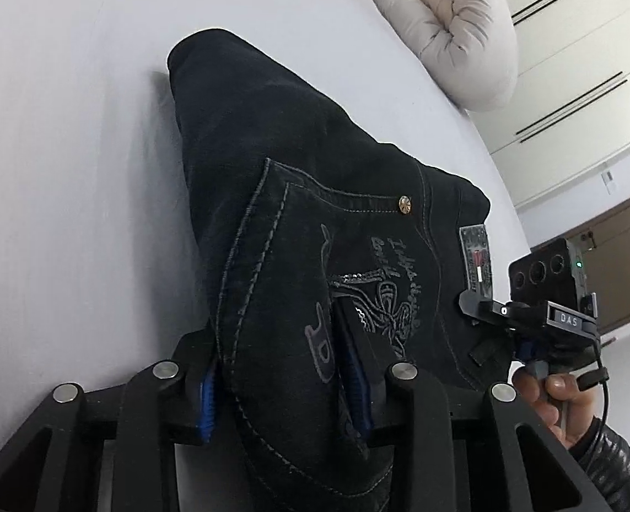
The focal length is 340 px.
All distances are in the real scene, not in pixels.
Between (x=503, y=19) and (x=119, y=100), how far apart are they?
3.576 ft

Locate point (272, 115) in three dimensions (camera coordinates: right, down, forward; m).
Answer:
(-0.016, -0.054, 0.123)

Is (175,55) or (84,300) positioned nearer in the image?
(84,300)

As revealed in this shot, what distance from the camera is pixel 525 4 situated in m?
1.608

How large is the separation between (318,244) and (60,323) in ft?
0.309

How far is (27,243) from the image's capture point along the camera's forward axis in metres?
0.087

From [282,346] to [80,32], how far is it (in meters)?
0.185

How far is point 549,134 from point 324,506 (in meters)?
2.514

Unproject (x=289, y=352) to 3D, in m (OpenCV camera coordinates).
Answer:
(-0.007, 0.028, 0.094)

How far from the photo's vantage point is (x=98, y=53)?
127mm

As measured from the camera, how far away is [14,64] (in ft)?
0.289

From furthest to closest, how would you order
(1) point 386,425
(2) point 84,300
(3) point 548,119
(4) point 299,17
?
(3) point 548,119, (4) point 299,17, (2) point 84,300, (1) point 386,425

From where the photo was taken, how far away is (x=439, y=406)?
6.9 centimetres

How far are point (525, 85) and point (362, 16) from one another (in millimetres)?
1928

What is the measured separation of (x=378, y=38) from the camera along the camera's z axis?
0.615 meters

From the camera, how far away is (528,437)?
0.060 m

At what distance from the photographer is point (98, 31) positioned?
0.422 ft

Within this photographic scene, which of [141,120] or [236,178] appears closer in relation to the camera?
[236,178]

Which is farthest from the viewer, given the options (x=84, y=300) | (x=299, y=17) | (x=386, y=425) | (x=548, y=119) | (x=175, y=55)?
(x=548, y=119)

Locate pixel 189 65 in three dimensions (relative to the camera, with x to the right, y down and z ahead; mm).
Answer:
(-58, -89, 133)

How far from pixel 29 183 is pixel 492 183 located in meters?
1.136

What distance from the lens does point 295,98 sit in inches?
5.16

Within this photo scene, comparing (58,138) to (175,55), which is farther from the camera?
(175,55)
